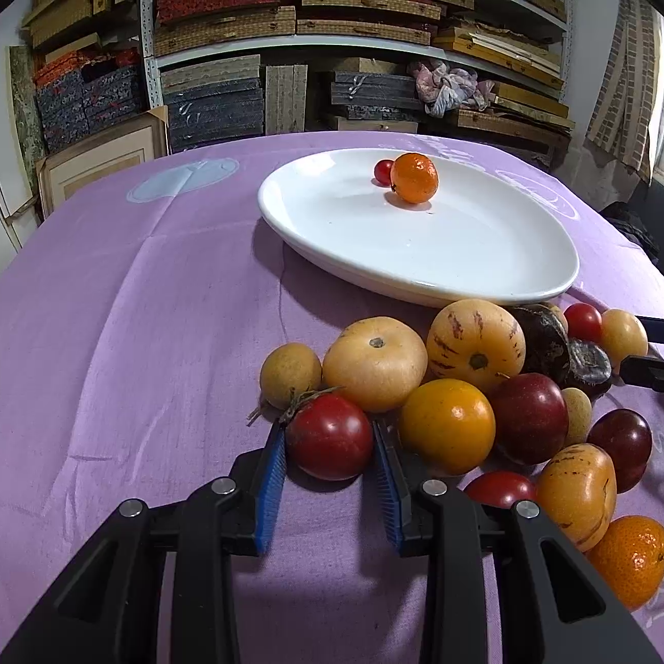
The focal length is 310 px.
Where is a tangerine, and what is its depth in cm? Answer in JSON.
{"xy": [414, 178], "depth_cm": 23.5}
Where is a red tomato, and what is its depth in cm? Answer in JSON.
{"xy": [329, 436], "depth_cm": 10.4}
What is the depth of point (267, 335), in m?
0.168
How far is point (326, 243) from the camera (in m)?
0.210
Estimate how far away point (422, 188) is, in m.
0.239
